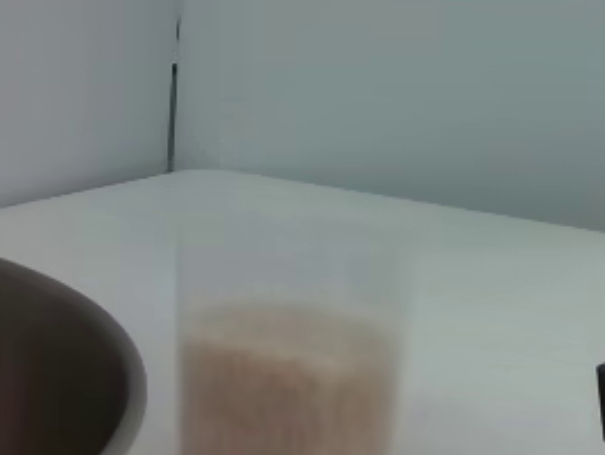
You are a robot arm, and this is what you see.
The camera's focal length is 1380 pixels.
At what distance from the camera does the grain cup at (286, 385) appear? A rough figure will do.
Answer: 37 centimetres
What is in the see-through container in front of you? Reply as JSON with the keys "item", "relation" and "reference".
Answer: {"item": "tan-brown grain-like material", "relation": "in", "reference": "see-through container"}
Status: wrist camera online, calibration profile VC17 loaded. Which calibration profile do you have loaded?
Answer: The loaded calibration profile is VC17.
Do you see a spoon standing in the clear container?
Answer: No, there is no spoon in the clear container.
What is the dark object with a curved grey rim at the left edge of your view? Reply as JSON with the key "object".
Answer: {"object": "bowl"}
